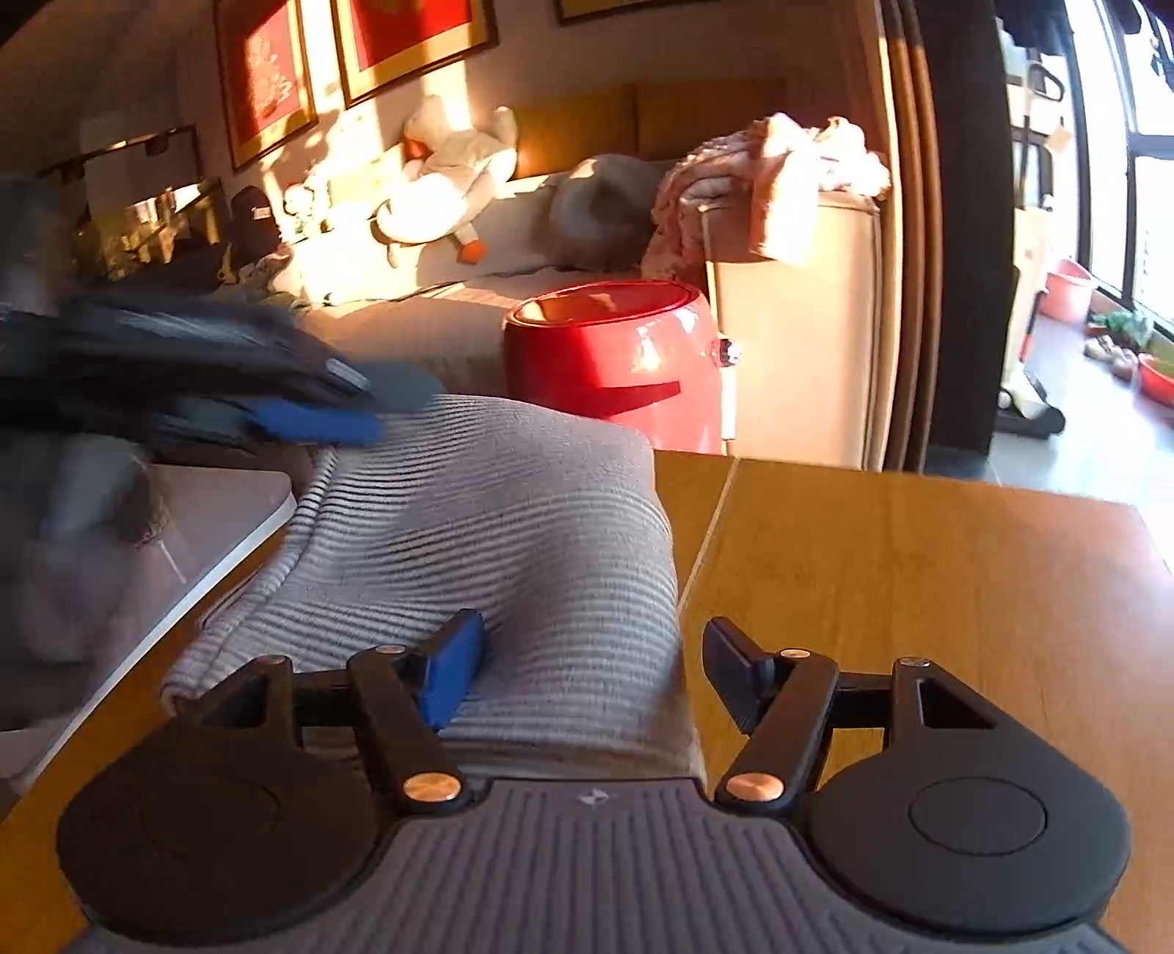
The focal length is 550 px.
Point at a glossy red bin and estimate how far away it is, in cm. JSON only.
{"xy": [618, 361], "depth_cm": 51.4}
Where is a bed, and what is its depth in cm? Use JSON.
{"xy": [412, 314], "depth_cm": 114.2}
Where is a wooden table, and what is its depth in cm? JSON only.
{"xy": [916, 588], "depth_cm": 20.7}
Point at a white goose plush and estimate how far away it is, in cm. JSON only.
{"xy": [447, 183], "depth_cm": 135.2}
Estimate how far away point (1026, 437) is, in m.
1.203
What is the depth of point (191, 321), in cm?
10.2
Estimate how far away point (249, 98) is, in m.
1.587
